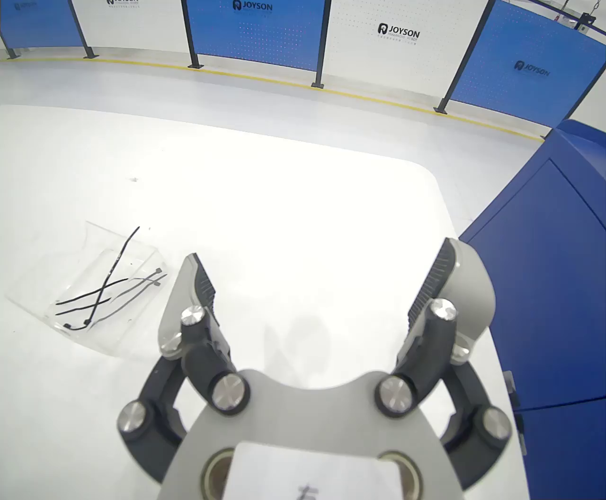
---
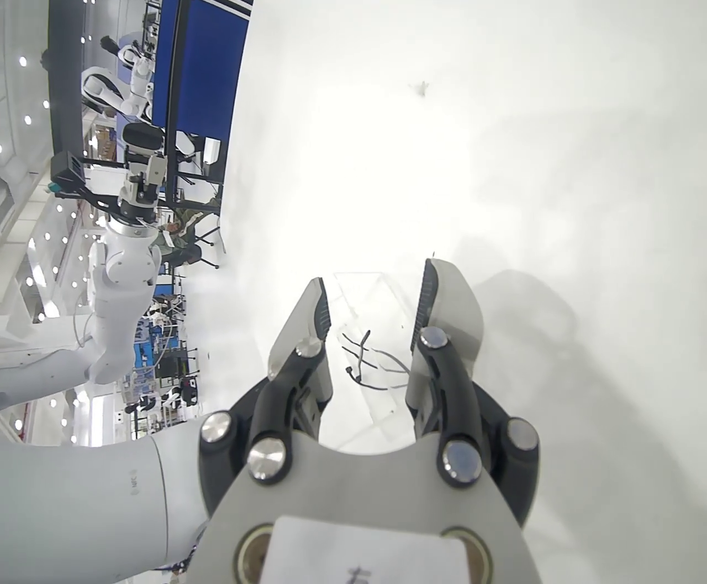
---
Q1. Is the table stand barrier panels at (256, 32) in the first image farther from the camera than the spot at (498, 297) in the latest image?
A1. yes

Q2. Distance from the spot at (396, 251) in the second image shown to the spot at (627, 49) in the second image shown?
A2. 14.0 centimetres

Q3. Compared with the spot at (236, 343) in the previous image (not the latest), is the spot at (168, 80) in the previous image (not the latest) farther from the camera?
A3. yes

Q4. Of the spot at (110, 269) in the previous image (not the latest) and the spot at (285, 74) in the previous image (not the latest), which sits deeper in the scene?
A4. the spot at (285, 74) in the previous image (not the latest)

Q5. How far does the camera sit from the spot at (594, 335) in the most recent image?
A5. 10.3 centimetres

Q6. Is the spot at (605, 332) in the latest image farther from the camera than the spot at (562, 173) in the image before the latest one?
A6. no

